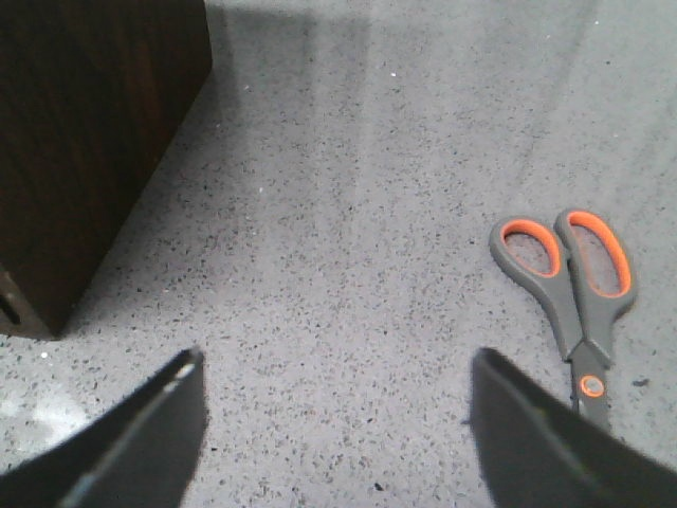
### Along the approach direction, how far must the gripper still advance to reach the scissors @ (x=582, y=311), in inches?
5.7

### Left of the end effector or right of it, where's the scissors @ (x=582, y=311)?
right

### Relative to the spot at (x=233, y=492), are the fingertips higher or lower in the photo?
higher

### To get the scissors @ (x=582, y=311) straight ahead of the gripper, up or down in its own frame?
down

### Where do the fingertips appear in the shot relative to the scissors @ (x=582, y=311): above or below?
below

